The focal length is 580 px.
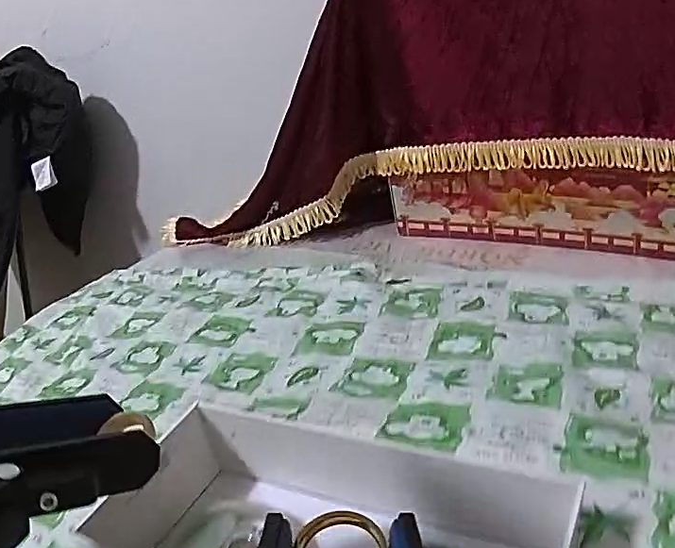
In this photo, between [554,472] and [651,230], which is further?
[651,230]

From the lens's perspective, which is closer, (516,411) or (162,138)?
(516,411)

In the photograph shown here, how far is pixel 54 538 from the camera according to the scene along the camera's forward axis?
0.833ft

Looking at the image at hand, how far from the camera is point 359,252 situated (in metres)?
0.580

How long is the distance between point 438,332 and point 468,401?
0.084 m

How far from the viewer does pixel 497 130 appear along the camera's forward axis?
19.38 inches

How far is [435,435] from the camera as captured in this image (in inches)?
11.24

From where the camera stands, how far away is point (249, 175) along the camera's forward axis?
0.979 m

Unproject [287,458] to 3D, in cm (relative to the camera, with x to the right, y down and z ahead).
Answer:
(-2.4, 8.6, 25.9)

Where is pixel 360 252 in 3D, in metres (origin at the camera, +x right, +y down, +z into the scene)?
(0.022, -0.022, 0.580)

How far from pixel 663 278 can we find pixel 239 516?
365 mm

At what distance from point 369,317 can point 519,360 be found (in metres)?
0.121

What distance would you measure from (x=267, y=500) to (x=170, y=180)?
89.6 centimetres

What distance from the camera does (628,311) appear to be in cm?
37.1

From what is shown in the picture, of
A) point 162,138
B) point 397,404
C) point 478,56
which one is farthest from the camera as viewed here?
point 162,138

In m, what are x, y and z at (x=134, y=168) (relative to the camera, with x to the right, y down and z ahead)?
(-0.395, -0.220, 1.087)

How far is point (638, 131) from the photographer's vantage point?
429 millimetres

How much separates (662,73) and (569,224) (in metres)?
0.168

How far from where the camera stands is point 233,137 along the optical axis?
3.144 feet

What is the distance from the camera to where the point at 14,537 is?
0.359ft

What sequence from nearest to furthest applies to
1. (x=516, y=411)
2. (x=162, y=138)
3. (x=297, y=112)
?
(x=516, y=411) → (x=297, y=112) → (x=162, y=138)

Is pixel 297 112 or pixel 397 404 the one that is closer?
pixel 397 404

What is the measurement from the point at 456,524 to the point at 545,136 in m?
0.360
